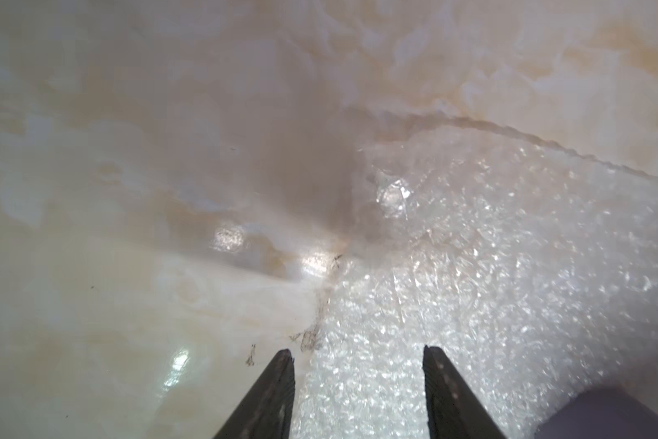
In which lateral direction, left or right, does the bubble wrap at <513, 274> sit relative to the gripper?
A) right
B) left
A
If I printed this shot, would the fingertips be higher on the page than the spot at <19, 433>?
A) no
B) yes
B
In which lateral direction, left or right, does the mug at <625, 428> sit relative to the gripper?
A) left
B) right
B
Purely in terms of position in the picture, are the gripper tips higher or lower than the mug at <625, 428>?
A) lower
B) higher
B
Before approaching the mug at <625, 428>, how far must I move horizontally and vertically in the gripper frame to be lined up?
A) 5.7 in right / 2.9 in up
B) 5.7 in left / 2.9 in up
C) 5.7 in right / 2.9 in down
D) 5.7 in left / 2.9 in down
C
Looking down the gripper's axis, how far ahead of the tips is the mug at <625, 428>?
0.8 in
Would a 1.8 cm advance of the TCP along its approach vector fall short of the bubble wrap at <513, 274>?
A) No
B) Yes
B
